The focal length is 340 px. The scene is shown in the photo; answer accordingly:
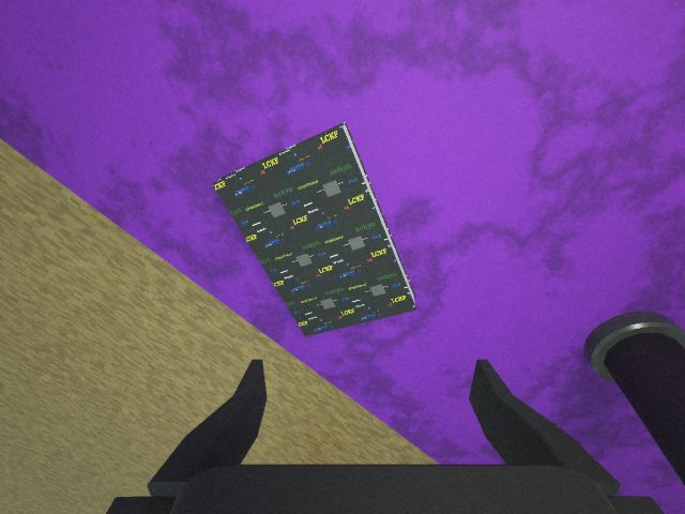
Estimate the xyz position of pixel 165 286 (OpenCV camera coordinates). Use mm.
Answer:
(-670, 111, 1279)

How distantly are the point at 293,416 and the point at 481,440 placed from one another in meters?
1.250

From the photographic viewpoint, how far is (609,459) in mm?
469

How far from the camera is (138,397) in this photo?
5.483 ft

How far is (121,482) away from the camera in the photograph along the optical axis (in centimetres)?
217.2

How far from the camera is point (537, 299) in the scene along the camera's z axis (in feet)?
1.182

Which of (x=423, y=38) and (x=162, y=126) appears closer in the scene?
(x=423, y=38)

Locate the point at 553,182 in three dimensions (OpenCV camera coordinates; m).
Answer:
(0.187, -0.066, 0.300)

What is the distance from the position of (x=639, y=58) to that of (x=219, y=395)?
5.667ft

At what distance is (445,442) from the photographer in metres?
0.502

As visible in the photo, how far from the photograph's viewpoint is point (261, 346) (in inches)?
53.78

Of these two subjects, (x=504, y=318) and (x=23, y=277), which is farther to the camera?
(x=23, y=277)

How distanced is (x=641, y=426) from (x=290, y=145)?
21.56 inches

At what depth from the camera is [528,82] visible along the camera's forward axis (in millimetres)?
266

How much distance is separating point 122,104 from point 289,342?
317 millimetres

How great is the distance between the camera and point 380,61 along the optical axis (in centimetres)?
27.3

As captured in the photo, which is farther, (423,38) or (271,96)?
(271,96)
